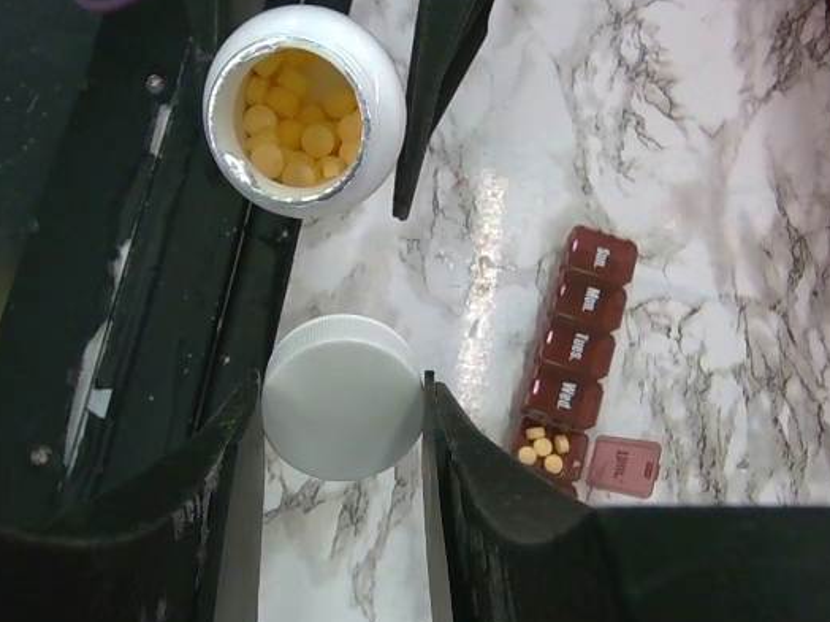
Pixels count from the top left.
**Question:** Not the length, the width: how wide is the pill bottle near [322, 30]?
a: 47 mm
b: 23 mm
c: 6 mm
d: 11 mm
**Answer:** a: 47 mm

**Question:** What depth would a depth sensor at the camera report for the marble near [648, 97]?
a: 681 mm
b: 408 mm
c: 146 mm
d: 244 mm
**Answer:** b: 408 mm

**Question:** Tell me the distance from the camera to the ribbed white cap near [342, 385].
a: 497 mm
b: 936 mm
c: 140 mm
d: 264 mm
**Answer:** c: 140 mm

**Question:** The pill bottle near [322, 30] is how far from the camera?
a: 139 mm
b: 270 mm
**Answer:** a: 139 mm

